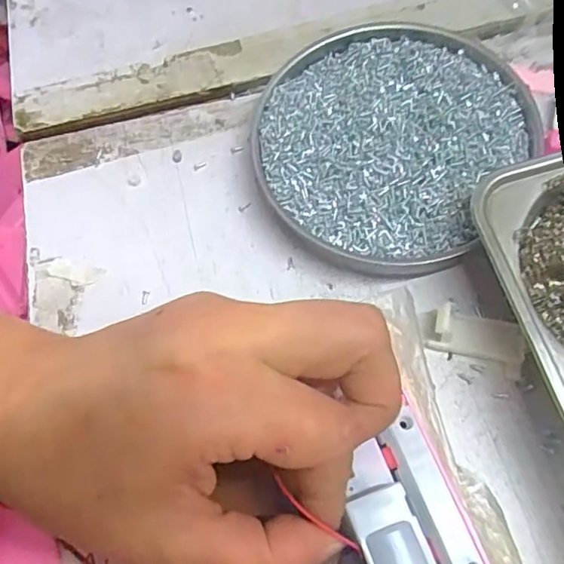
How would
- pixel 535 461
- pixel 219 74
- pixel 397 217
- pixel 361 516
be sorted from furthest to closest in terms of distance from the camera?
pixel 219 74 → pixel 397 217 → pixel 535 461 → pixel 361 516

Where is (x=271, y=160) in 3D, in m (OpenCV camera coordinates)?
(-0.005, -0.060, 0.289)

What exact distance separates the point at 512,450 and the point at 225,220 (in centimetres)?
17.2

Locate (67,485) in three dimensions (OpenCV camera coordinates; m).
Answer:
(-0.059, 0.056, 0.161)

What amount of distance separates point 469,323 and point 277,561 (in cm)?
14.5

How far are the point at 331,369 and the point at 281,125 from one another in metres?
0.160

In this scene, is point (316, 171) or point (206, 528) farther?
point (316, 171)

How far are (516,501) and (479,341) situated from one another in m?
0.069

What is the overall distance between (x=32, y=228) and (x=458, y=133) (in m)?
0.224

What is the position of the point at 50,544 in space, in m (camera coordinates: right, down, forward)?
(-0.086, 0.098, 0.218)

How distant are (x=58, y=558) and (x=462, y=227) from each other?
21.3cm

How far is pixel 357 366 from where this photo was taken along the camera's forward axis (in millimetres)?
171

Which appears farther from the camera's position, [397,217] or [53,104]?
[53,104]

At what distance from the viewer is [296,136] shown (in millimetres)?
292

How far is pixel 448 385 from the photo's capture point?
263mm

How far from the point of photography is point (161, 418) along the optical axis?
151 millimetres

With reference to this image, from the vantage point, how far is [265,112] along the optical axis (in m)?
0.294

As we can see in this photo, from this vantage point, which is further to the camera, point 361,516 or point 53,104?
point 53,104

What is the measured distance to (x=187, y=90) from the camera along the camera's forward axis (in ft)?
1.070

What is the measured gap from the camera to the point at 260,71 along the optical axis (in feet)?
1.071

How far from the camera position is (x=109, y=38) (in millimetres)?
345

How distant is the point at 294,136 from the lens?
0.956 feet

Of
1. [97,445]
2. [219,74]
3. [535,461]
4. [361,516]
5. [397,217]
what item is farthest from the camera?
[219,74]
